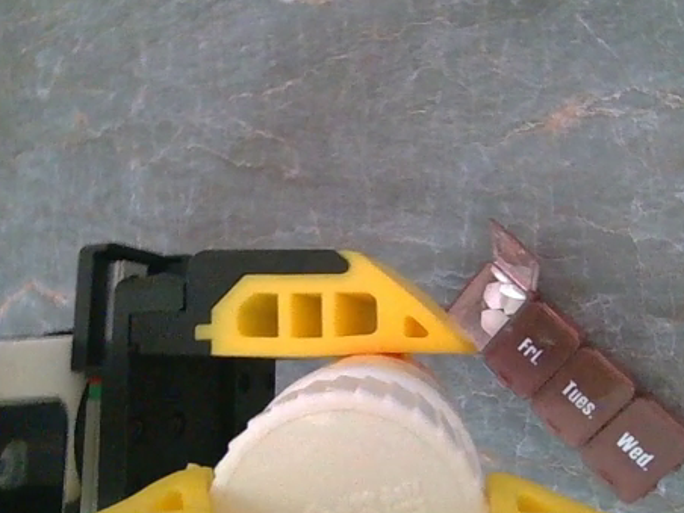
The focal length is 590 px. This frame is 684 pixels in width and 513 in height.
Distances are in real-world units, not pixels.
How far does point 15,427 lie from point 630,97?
0.834ft

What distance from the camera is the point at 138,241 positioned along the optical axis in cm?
44.3

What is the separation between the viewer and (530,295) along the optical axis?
259 mm

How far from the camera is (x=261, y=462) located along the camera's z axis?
0.258ft

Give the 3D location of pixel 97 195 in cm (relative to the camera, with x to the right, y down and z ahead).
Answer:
(-19.1, -4.7, 47.0)

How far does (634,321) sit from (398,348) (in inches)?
6.33

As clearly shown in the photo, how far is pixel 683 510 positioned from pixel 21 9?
60.3 cm

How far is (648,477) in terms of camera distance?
0.745 feet

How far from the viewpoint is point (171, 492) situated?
8.2 cm

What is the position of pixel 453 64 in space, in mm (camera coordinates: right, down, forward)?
(56, -96, 299)

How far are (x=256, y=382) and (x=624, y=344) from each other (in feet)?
0.541

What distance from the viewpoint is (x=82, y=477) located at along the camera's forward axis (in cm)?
14.9

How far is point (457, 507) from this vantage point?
76 mm

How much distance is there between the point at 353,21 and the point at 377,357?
26.1 centimetres

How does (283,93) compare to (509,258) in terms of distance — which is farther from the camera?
(283,93)

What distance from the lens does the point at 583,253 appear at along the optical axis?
0.865 feet

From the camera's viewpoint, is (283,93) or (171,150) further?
(171,150)

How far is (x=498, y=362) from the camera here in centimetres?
26.2

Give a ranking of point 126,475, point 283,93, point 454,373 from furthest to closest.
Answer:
1. point 283,93
2. point 454,373
3. point 126,475

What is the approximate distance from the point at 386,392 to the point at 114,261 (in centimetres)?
10.7

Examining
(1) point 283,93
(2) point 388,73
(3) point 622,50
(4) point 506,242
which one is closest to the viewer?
(4) point 506,242

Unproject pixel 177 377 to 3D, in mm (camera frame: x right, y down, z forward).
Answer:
(-44, 33, 160)

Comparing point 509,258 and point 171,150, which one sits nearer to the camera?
point 509,258
